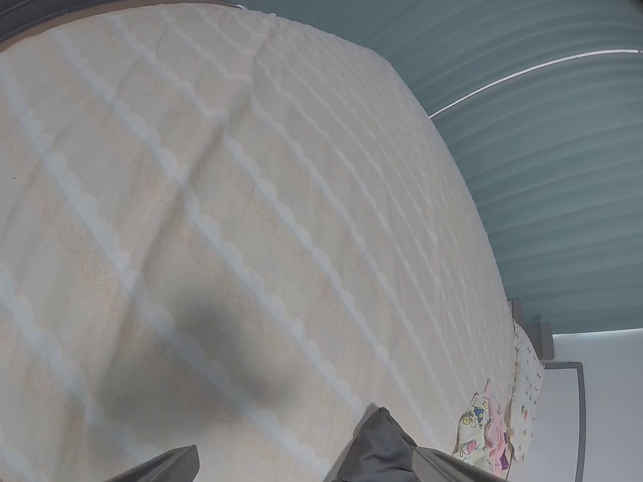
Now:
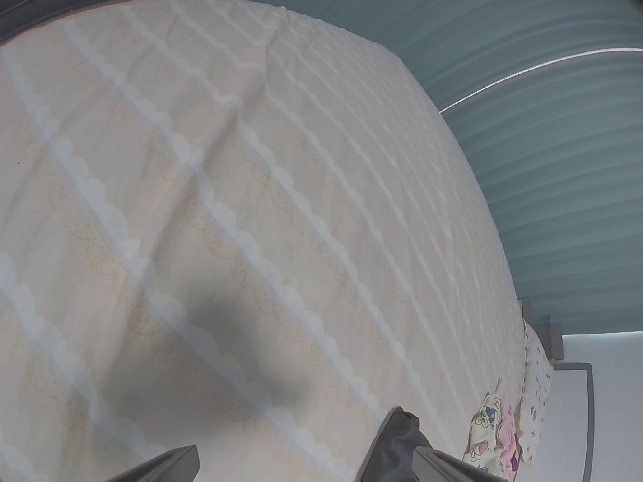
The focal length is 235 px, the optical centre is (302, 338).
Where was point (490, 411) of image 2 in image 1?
[478, 411]
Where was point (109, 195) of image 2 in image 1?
[101, 210]
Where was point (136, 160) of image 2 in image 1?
[126, 175]
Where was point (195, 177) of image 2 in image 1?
[182, 191]
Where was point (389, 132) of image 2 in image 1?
[375, 139]
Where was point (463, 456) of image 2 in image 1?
[451, 455]
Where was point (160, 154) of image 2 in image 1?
[148, 168]
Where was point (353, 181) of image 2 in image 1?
[336, 189]
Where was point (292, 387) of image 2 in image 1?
[275, 389]
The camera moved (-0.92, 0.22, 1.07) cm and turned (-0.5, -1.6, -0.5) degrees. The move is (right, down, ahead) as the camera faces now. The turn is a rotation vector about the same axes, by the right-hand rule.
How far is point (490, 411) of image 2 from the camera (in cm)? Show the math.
Same point in image 1: (478, 411)
Lens distortion: too large to triangulate
Estimated depth ≈ 46.4 cm
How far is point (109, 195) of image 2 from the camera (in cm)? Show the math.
Same point in image 1: (101, 210)
Lens distortion: too large to triangulate
Estimated depth ≈ 11.3 cm
